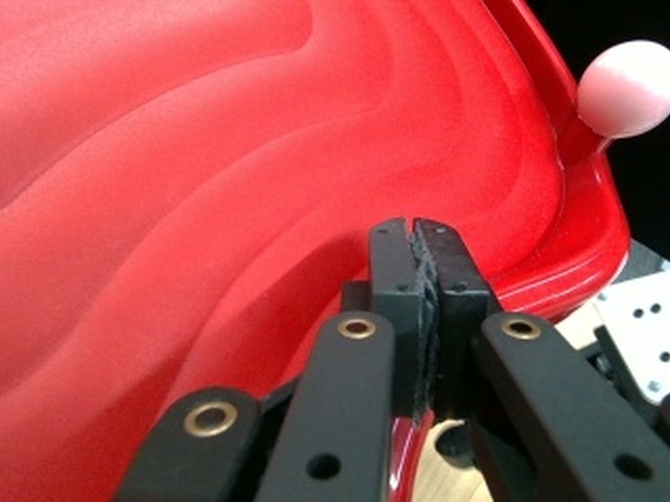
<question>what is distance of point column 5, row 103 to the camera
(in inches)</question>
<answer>3.3 in.</answer>
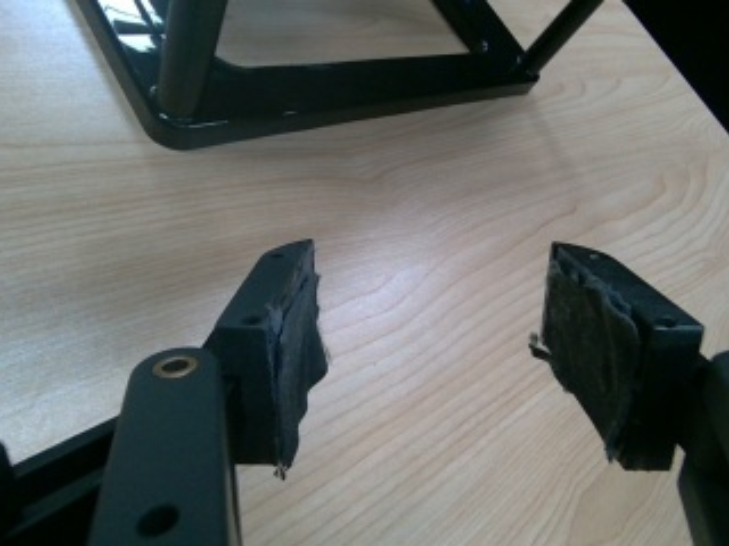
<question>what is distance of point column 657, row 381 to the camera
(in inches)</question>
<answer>2.8 in.</answer>
